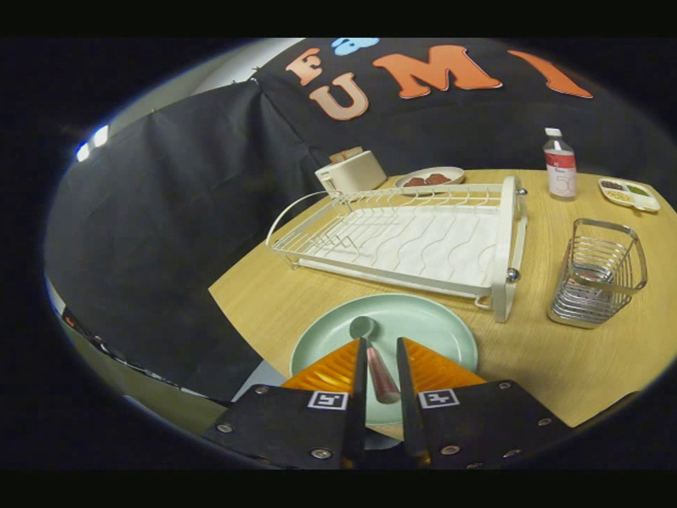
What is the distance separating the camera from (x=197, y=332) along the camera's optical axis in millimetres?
926

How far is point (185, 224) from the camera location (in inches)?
34.12

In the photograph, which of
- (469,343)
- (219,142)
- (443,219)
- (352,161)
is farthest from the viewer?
(219,142)

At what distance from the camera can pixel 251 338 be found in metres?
0.424

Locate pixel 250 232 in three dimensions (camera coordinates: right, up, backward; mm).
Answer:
(-437, 123, -1085)

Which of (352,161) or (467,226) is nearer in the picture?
(467,226)

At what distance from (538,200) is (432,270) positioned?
0.967 ft

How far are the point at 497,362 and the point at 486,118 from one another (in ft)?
2.151

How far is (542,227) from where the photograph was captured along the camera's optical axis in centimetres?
27.2

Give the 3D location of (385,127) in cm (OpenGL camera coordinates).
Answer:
(14.1, 49.8, -66.7)

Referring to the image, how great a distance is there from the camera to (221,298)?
0.611 m

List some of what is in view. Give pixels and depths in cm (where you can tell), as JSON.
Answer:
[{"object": "wooden table", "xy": [591, 360]}, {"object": "cream toaster", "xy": [351, 171], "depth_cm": 62.6}, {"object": "divided snack tray", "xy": [628, 193]}, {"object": "pale green plate", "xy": [436, 331], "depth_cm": 23.0}, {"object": "bottle", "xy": [560, 166]}, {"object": "spoon", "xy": [376, 360]}]

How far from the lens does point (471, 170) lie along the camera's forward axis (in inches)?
21.45

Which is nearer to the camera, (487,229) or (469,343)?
(469,343)

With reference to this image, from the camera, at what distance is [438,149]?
0.603m

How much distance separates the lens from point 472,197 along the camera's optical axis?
0.402 m

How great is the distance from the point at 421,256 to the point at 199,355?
3.916 ft

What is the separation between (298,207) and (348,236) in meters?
0.680
